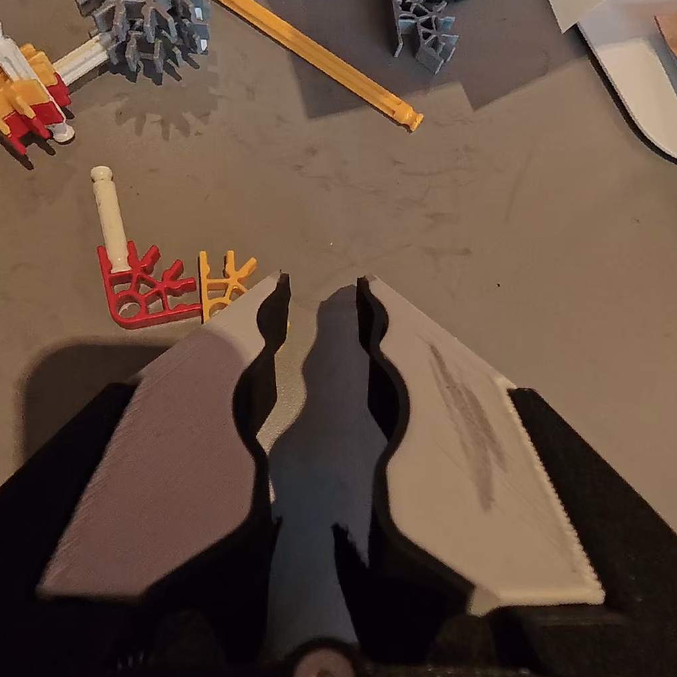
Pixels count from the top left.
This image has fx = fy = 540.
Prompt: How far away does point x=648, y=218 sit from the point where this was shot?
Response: 19.4 centimeters

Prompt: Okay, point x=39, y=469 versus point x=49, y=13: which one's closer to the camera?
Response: point x=39, y=469

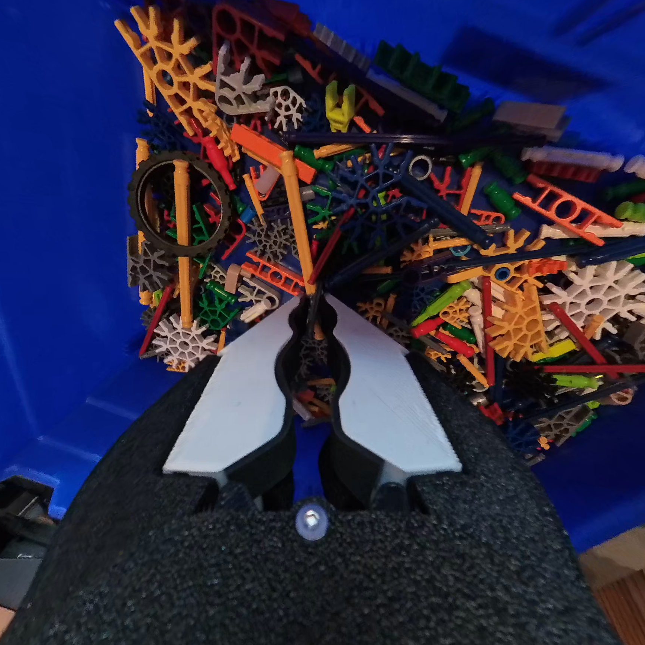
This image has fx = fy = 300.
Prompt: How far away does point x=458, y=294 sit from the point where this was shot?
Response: 13.9 centimeters

